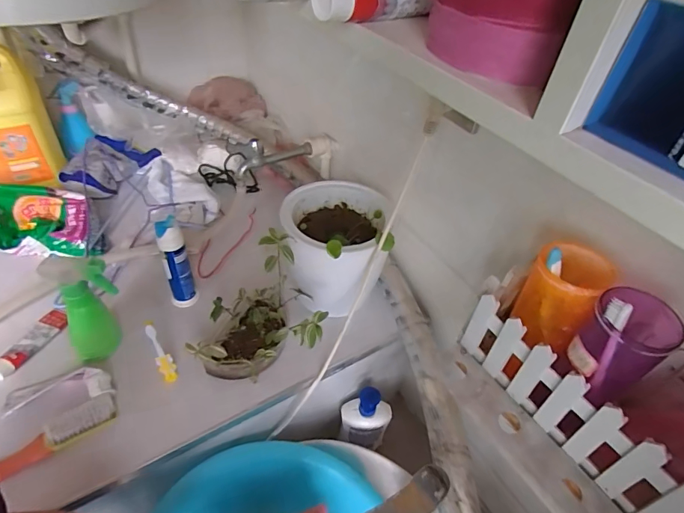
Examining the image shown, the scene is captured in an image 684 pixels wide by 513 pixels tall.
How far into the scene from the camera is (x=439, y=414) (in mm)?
615

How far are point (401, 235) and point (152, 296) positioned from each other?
438 millimetres

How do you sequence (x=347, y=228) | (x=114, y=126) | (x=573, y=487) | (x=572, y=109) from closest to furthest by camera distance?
(x=572, y=109), (x=573, y=487), (x=347, y=228), (x=114, y=126)

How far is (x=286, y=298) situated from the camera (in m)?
0.68

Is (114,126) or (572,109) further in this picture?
(114,126)

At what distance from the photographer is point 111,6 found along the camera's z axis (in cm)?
51.0

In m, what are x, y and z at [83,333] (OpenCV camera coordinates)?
(-0.373, 0.111, 0.606)

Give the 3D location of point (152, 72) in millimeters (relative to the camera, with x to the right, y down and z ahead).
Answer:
(-479, -465, 1058)

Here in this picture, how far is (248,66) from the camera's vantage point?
1030 mm

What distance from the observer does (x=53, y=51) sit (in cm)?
82.0

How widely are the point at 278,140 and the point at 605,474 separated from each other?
0.90 m

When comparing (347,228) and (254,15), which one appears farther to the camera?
(254,15)

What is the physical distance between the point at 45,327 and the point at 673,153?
30.69 inches

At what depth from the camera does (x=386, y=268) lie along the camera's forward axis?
2.431 ft

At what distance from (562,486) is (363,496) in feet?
1.17

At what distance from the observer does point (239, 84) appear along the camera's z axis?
1.08 m

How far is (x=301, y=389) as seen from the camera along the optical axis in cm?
64.4

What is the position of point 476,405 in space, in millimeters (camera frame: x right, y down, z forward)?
(144, 160, 450)

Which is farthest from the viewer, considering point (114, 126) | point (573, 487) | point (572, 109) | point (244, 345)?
point (114, 126)

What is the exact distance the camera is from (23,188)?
0.79 meters

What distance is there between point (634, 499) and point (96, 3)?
762 millimetres

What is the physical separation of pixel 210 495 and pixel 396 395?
18.08 inches

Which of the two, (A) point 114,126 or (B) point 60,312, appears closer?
(B) point 60,312
